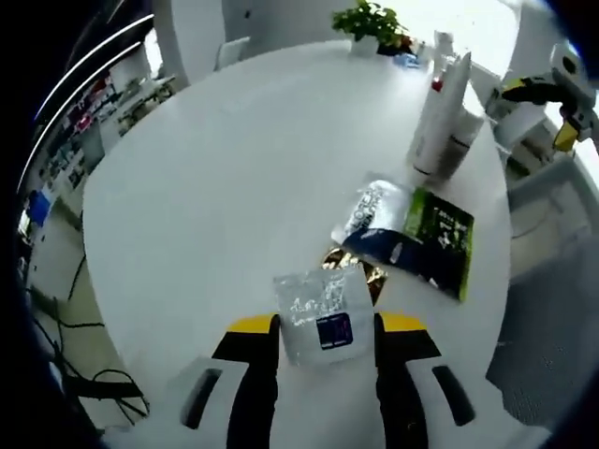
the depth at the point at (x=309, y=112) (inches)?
Close to 12.6 inches.
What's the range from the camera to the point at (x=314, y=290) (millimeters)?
129 millimeters.
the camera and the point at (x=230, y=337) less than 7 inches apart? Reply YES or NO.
YES
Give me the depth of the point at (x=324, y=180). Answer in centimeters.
That's 23.2 centimeters.
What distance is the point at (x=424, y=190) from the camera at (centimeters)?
About 22.0 centimeters.
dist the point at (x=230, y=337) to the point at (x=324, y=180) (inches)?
That's roughly 7.7 inches.
